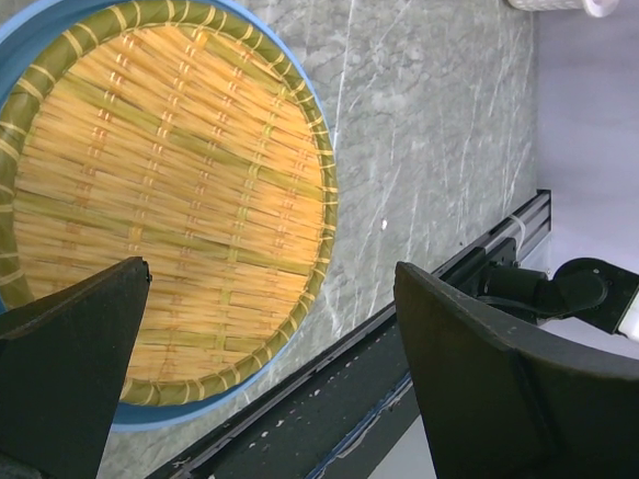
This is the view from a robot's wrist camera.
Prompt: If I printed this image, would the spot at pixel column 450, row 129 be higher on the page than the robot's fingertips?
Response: Yes.

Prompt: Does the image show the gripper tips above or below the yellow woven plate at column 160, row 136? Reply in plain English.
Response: In the image, the gripper tips are below the yellow woven plate at column 160, row 136.

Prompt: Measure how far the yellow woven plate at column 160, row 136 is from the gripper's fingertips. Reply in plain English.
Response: I estimate 0.082 meters.

